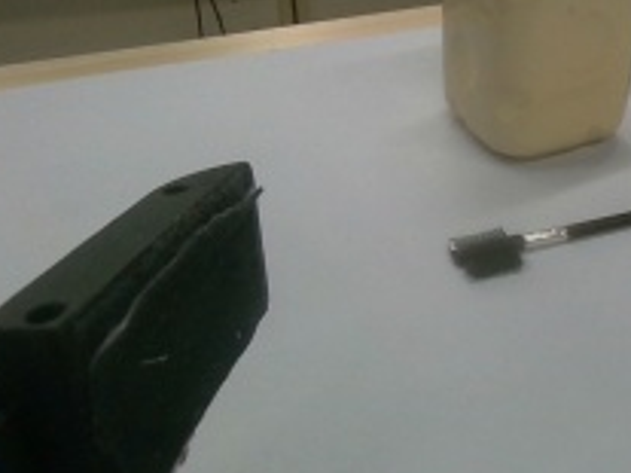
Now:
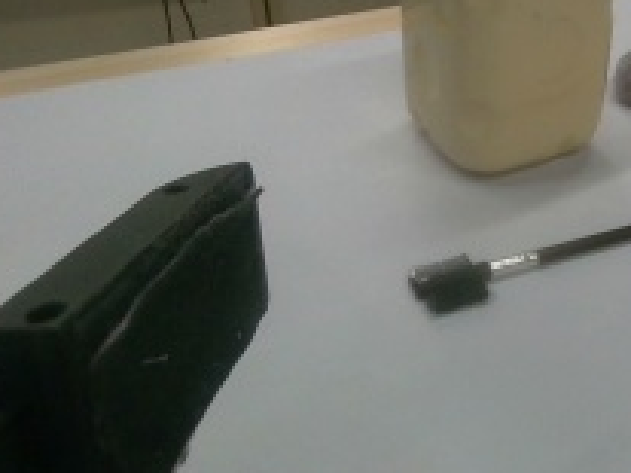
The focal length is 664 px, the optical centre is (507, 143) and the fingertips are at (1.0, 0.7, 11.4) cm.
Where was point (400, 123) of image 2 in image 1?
[437, 111]
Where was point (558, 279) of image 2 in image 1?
[586, 253]
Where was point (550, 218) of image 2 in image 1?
[578, 198]
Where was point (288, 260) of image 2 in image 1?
[327, 235]
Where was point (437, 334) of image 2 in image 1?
[474, 298]
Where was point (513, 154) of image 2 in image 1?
[545, 140]
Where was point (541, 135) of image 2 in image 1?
[571, 123]
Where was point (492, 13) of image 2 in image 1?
[530, 6]
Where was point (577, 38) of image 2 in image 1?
[607, 32]
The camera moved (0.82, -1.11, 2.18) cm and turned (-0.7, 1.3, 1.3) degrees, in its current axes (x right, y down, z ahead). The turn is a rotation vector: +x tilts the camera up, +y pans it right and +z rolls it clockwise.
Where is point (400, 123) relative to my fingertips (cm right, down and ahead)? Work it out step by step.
Same point in image 1: (437, 111)
Lens distortion: small
Corrected for the turn = (437, 111) rotated by (0.7, -1.3, -1.3) degrees = (421, 105)
Shift in x = 421 - 400 = 21 px
Pixels from centre = 421 - 507 = -86 px
Depth = (focal length × move right - pixels from centre × move ahead) / shift = (664 × 0.82 - (-86) × 2.18) / 21 = (544.48 - (-187.48)) / 21 = 731.96 / 21 = 34.9 cm
Right of the camera = (x - centre x) × depth / focal length = (400 - 507) × 34.9 / 664 = -5.6 cm
Down from the camera = (y - centre y) × depth / focal length = (123 - 143) × 34.9 / 664 = -1.1 cm
From the fingertips = (right, down, depth) - fingertips = (-5.6, -1.1, 34.9) - (1.0, 0.7, 11.4) = (-6.6, -1.8, 23.5) cm
Is that point where the fingertips would close? no
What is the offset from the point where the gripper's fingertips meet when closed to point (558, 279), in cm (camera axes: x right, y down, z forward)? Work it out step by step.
Same point in image 1: (586, 253)
Lens distortion: small
Corrected for the turn = (586, 253) rotated by (0.7, -1.3, -1.3) degrees = (573, 243)
Shift in y = 243 - 279 = -36 px
Pixels from centre = 243 - 143 = 100 px
Depth = (focal length × move down - pixels from centre × move ahead) / shift = (664 × (-1.11) - 100 × 2.18) / (-36) = (-737.04 - 218) / (-36) = -955.04 / (-36) = 26.5 cm
Right of the camera = (x - centre x) × depth / focal length = (558 - 507) × 26.5 / 664 = 2.0 cm
Down from the camera = (y - centre y) × depth / focal length = (279 - 143) × 26.5 / 664 = 5.4 cm
From the fingertips = (right, down, depth) - fingertips = (2.0, 5.4, 26.5) - (1.0, 0.7, 11.4) = (1.0, 4.7, 15.1) cm
Is that point where the fingertips would close? no
